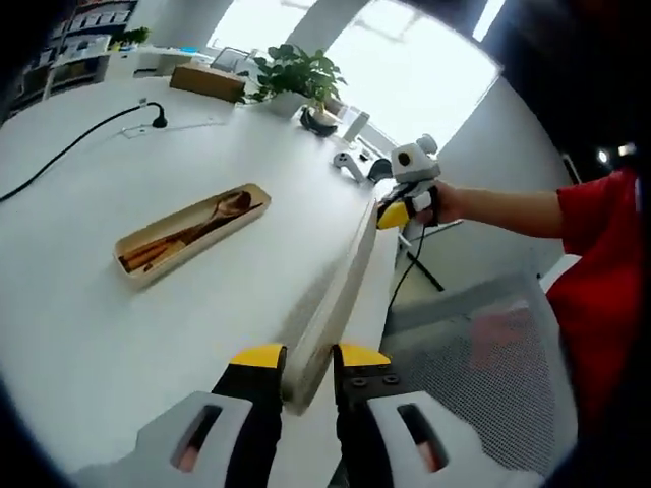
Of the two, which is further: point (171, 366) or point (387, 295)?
point (387, 295)

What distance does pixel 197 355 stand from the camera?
0.153m

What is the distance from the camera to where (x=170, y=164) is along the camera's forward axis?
0.279 m

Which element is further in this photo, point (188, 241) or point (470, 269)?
point (470, 269)

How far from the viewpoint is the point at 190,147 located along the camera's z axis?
0.335 meters

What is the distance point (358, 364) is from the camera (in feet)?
0.278

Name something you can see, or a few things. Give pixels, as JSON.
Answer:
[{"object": "long pale case lid", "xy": [336, 305]}]

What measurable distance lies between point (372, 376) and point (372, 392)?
0.039ft

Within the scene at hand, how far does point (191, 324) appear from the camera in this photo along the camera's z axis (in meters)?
0.169

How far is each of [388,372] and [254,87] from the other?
949 millimetres

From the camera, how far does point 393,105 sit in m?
1.923

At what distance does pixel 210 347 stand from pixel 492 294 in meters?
0.378

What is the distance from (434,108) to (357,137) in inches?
46.58

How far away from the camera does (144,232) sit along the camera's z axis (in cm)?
17.2

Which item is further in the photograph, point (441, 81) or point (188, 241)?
point (441, 81)

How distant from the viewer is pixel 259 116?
26.27 inches

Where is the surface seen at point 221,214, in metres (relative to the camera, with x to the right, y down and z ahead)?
(-0.127, -0.042, 0.261)

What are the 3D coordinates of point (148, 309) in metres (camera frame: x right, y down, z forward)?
(-0.159, 0.059, 0.149)
